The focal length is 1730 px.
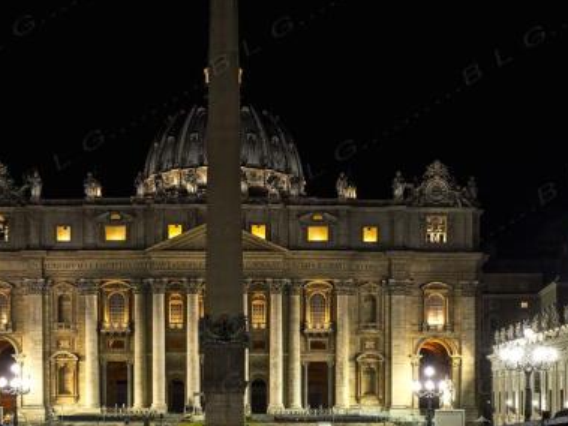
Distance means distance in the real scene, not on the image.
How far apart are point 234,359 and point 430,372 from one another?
21.1m

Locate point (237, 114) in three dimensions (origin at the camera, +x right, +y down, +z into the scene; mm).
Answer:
(-1345, -2840, 50161)

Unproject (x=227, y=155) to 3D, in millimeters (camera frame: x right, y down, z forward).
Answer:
(-1631, -1652, 49611)

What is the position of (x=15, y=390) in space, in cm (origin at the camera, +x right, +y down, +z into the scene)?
(-1093, 724, 7030)

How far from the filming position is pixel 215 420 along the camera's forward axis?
52.4 metres

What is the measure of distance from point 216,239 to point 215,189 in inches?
55.7

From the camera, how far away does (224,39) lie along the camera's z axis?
50100 millimetres

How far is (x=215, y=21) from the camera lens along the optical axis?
1962 inches

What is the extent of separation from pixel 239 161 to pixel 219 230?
2159 millimetres

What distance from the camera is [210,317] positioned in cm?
4909

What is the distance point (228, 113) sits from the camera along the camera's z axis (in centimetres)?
4962

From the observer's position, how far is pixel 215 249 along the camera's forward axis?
162ft

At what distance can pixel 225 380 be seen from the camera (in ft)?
171

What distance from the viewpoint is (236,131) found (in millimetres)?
49812

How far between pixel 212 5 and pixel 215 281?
792 centimetres

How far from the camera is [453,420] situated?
6615 cm

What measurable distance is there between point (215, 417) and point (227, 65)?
1074 cm
